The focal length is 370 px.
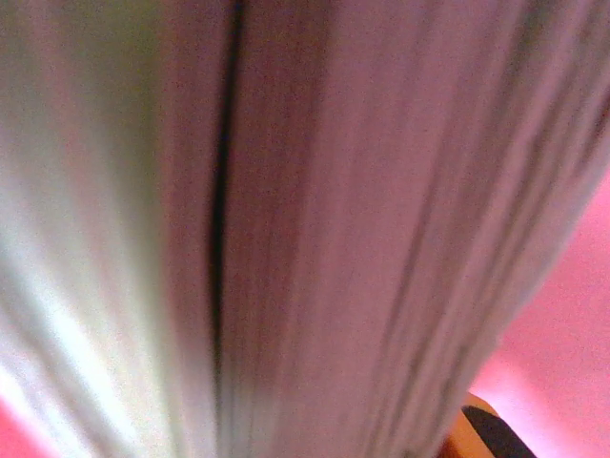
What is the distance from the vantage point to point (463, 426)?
2.26 inches

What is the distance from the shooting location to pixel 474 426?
0.057 metres

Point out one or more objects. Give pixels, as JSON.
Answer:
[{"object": "book", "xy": [315, 229]}]

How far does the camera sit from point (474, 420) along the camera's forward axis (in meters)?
0.060

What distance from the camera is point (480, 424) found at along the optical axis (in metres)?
0.059
